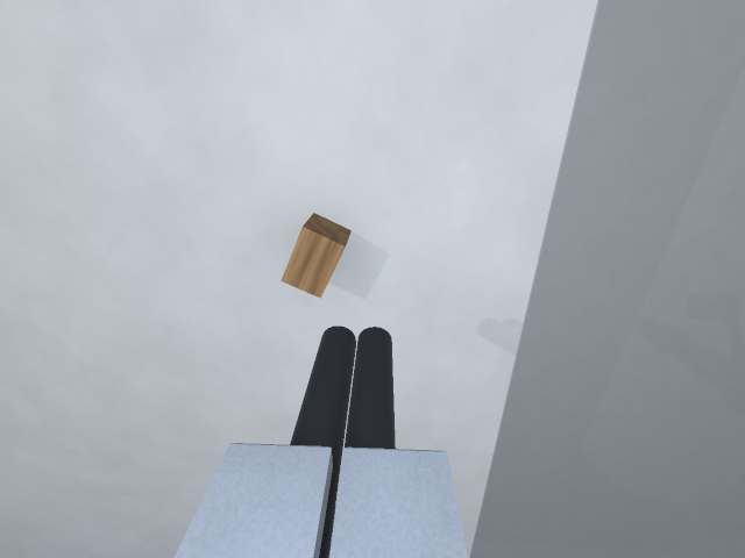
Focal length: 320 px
Is the gripper currently to the right of the block, so that it must move left? Yes or no?
yes
Fingertips to pixel (297, 272), what's the distance? (Unit: inches) Number only.
3.1
So if I just push forward from here, do I pass within 2 inches of pixel (418, 347)? Yes or no?
no
Left or right of the gripper: pixel (101, 88)?
left
